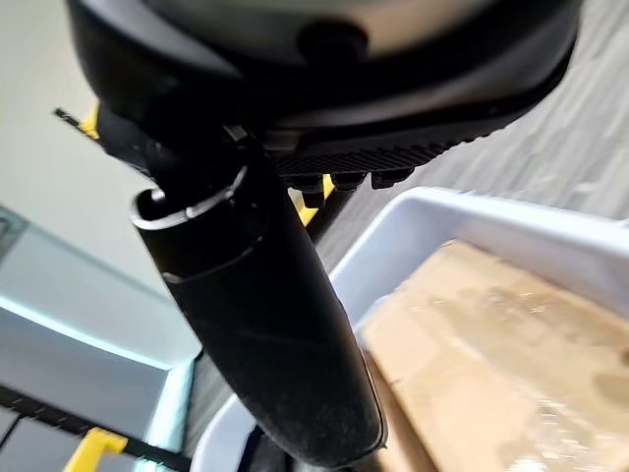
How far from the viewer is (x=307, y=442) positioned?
0.08 m

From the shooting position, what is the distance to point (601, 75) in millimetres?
795

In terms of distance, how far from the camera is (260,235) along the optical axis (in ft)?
0.21

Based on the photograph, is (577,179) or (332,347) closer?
(332,347)

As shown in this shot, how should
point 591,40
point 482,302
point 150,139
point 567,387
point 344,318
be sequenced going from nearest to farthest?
point 150,139, point 344,318, point 567,387, point 482,302, point 591,40

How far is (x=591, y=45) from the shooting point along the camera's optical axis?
0.89m

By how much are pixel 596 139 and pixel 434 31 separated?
3.159ft

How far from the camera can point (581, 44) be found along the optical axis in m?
0.93

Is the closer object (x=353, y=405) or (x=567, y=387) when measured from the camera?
(x=353, y=405)

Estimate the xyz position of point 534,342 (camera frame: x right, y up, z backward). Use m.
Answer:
(0.173, -0.076, -0.233)

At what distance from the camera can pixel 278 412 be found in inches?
3.11

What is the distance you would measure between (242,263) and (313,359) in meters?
0.03

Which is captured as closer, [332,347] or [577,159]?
[332,347]

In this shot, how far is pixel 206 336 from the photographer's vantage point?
0.07 metres

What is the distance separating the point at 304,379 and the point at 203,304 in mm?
32

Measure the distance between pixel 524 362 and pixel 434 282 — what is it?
122mm

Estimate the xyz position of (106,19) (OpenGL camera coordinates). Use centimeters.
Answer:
(-3.2, 3.5, -4.5)

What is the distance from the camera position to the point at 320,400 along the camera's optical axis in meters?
0.08

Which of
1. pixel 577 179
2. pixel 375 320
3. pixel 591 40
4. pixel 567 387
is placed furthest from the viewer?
pixel 591 40

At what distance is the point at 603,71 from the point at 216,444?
1.28m

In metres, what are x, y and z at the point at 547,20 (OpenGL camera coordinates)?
(0.035, 0.034, -0.043)

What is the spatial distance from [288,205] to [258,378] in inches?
1.72

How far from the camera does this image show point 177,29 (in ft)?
0.15
